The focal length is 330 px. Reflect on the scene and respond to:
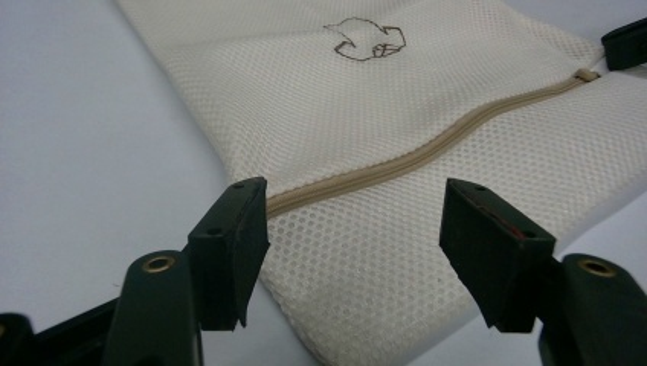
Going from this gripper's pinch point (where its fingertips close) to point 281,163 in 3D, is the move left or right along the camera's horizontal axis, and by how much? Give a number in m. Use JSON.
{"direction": "left", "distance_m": 0.032}

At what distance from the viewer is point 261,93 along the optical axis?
207mm

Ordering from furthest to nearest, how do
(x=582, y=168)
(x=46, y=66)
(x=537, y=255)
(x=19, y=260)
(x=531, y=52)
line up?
(x=531, y=52) → (x=46, y=66) → (x=582, y=168) → (x=19, y=260) → (x=537, y=255)

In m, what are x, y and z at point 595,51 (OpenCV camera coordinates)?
(0.220, -0.105, 0.263)

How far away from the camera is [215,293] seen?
7.1cm

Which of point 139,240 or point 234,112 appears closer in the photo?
point 139,240

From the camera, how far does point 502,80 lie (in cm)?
23.4

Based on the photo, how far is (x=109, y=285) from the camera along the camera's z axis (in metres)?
0.134

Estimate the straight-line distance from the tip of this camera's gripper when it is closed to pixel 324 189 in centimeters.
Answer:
5.1

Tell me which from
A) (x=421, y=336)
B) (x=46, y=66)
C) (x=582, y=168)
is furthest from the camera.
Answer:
(x=46, y=66)

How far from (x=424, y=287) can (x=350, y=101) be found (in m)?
0.127

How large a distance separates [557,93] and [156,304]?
0.269 metres

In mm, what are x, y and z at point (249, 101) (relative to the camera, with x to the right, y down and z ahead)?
(-44, -49, 201)

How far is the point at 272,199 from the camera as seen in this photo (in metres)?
0.153

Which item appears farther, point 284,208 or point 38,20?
point 38,20

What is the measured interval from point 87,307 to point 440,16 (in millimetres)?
324

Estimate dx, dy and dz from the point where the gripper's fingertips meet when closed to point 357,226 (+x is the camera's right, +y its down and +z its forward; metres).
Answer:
(0.005, 0.013, 0.035)

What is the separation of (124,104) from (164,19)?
0.100 m

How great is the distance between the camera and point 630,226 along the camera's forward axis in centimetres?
16.7

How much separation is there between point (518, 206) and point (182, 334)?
17.0cm

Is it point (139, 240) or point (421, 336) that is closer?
point (421, 336)

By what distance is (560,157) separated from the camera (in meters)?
0.184

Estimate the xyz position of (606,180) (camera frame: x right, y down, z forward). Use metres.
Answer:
(0.154, -0.001, 0.178)

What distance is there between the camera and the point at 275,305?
0.406 ft

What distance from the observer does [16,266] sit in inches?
5.37

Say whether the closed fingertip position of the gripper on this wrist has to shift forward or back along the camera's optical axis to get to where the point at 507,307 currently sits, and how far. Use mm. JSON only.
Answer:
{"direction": "back", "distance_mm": 42}

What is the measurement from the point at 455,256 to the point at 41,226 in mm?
173
